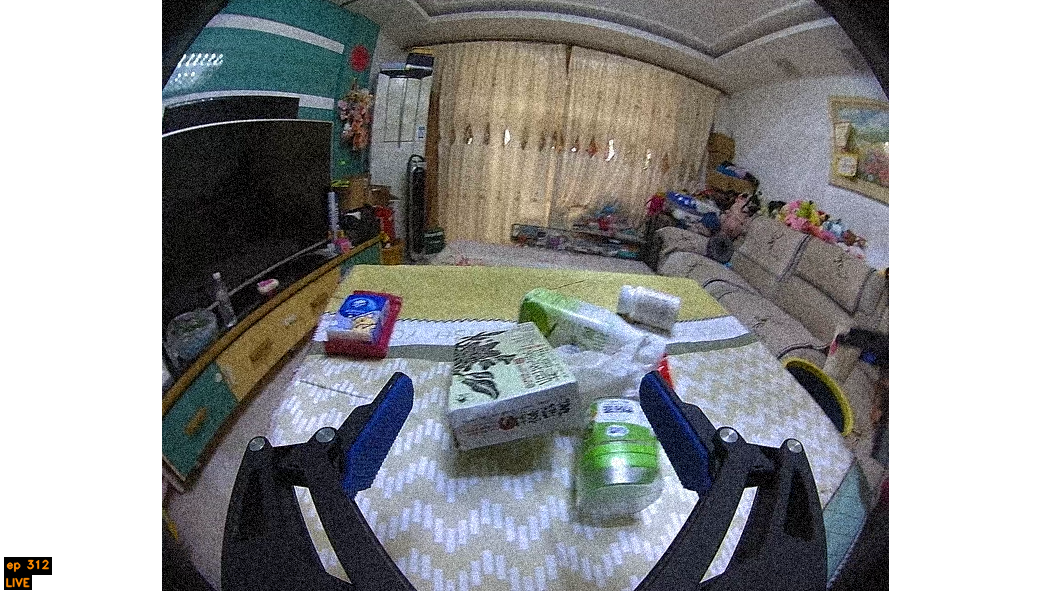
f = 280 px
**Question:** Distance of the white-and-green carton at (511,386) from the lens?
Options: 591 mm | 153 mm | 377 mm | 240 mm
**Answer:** 153 mm

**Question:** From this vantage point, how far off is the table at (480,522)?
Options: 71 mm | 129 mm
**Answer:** 129 mm

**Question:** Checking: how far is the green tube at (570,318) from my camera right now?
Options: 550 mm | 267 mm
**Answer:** 267 mm

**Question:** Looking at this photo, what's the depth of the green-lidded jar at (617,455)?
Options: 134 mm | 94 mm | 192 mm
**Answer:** 134 mm

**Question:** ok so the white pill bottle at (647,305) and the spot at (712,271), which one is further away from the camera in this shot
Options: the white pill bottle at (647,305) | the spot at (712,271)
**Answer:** the spot at (712,271)

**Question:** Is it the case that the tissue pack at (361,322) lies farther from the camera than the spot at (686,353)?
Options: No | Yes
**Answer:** No

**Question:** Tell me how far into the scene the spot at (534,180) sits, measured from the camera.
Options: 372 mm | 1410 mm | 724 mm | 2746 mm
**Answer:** 2746 mm

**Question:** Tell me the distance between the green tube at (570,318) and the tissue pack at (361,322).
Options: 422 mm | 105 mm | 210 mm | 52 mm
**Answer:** 210 mm

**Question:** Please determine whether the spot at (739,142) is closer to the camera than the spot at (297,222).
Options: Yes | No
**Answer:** No

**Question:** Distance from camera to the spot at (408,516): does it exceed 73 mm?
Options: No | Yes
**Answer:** Yes

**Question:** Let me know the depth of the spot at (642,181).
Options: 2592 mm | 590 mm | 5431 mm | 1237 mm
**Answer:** 2592 mm

